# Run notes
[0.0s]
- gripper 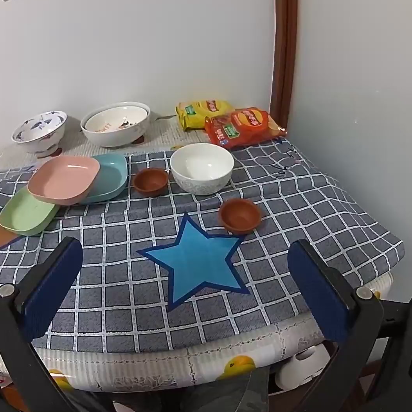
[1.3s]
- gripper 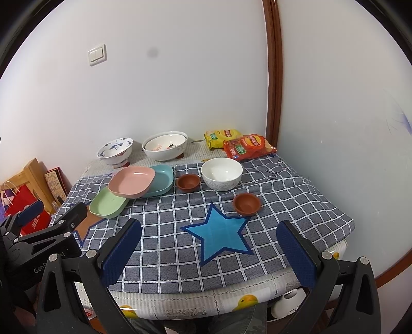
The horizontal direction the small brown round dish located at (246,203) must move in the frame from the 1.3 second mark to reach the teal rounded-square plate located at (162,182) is left.
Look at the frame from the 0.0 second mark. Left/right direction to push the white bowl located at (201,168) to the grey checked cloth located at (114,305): left.
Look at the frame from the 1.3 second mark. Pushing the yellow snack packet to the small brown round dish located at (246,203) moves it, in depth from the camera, closer
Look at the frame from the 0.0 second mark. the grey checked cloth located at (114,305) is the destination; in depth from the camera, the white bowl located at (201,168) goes closer
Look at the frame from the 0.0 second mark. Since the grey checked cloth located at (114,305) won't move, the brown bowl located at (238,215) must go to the left in the image to meet it.
